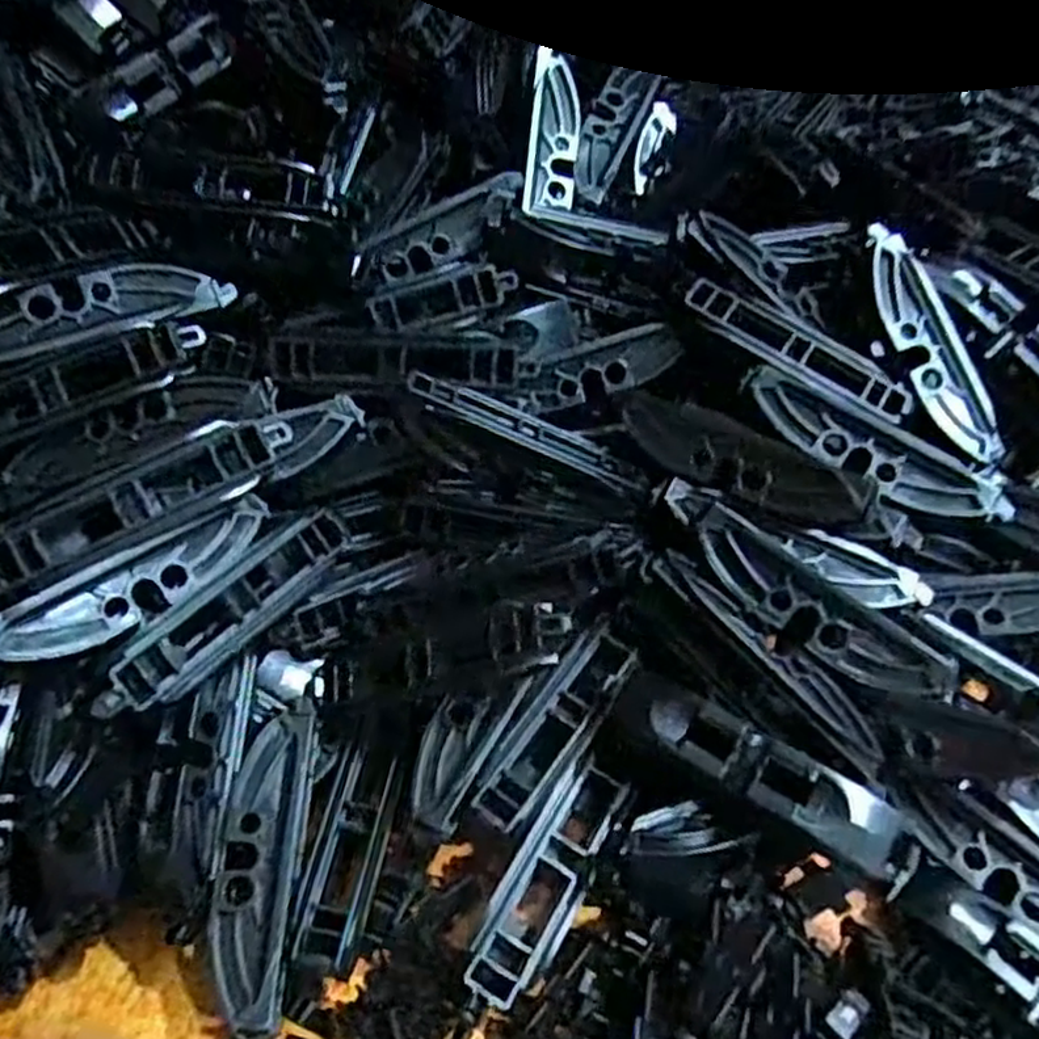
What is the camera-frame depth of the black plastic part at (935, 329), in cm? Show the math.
Opposite edges: (871, 224), (985, 465)
True span across the view ≈ 8.1 cm
Apparent span = √((985 − 871)² + (465 − 224)²) = 267 px
Focal length ≈ 870 px
Depth = focal length × true span / apparent span = 870 × 8.1 / 267 = 26.4 cm
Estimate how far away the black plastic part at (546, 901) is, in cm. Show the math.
Opposite edges: (605, 772), (483, 1002)
True span across the view ≈ 6.6 cm
Apparent span = √((605 − 483)² + (1002 − 772)²) = 260 px
Depth = focal length × true span / apparent span = 870 × 6.6 / 260 = 22.1 cm
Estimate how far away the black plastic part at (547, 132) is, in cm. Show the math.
Opposite edges: (558, 53), (543, 216)
True span across the view ≈ 5.7 cm
Apparent span = √((558 − 543)² + (216 − 53)²) = 164 px
Depth = focal length × true span / apparent span = 870 × 5.7 / 164 = 30.2 cm
